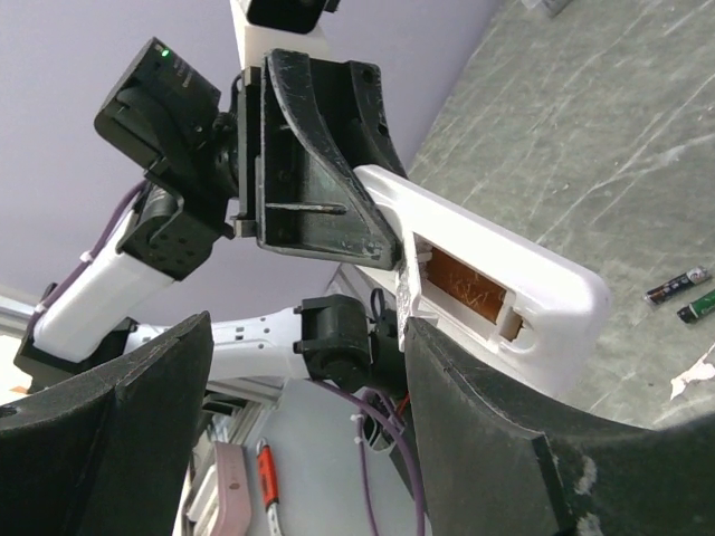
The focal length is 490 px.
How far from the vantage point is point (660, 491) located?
0.042m

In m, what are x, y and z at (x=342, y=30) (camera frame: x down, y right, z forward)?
(-0.332, -0.022, 0.674)

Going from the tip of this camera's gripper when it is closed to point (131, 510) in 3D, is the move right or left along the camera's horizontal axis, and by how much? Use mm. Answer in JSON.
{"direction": "left", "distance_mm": 25}

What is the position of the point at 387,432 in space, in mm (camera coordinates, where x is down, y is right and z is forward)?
(190, 33, 563)

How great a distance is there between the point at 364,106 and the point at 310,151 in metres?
0.052

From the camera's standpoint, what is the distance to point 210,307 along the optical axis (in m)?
0.788

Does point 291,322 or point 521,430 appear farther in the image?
point 291,322

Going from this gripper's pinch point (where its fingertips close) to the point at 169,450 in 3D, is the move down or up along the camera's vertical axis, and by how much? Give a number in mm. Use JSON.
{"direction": "down", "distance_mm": 23}

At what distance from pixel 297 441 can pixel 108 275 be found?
1.507 feet

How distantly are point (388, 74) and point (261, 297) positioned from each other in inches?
15.95

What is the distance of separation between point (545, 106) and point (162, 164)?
429mm

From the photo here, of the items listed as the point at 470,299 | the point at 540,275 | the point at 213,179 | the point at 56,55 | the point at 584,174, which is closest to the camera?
the point at 540,275

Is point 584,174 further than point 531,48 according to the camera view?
No

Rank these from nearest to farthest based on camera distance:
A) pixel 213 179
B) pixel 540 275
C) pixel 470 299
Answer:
pixel 540 275 → pixel 470 299 → pixel 213 179

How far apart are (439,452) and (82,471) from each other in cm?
6.7

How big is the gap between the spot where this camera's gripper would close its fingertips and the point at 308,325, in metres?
0.360

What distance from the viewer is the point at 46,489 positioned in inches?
2.33

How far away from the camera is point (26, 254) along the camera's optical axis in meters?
0.681

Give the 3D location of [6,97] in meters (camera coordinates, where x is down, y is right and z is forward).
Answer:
(-0.222, -0.459, 0.596)

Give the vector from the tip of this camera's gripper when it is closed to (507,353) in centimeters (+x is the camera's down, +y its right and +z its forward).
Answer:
(1.2, 6.8, 2.4)

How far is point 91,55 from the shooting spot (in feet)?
1.983

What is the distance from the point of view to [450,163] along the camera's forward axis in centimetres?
66.8

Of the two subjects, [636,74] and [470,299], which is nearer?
[470,299]

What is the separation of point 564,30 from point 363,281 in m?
0.413

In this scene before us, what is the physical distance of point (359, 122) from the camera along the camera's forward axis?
25.4 cm

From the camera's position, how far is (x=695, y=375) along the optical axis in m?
0.334

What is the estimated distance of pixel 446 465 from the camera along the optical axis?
3.81 inches
